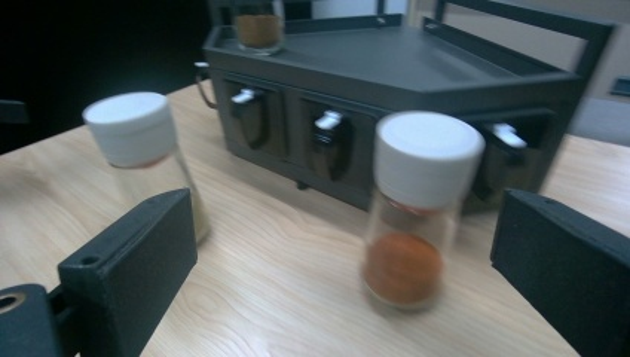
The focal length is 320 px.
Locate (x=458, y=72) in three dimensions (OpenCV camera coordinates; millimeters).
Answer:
(151, -112, 339)

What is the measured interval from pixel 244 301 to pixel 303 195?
6.03 inches

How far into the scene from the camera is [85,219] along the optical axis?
367 mm

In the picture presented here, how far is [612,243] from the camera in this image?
0.067m

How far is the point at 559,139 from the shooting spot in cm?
27.8

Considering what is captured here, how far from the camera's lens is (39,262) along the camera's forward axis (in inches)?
12.45

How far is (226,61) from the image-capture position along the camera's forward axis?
380mm

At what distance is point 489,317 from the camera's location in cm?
25.5

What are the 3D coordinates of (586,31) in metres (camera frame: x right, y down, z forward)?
(0.210, -0.114, 0.249)

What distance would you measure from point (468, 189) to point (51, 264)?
0.410 meters

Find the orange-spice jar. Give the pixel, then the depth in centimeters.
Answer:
(415,207), 20.3 centimeters

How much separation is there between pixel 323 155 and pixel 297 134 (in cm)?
6.5

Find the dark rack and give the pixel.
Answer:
(415, 82)

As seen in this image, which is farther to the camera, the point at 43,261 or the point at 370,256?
the point at 43,261

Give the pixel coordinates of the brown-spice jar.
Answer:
(257, 24)

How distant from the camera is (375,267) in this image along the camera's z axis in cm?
24.3

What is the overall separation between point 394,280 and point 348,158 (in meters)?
0.133

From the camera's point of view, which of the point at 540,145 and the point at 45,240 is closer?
the point at 540,145

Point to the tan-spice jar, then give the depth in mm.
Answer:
[147,153], 255 mm

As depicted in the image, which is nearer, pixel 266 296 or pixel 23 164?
pixel 266 296

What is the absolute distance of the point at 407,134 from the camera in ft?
0.655
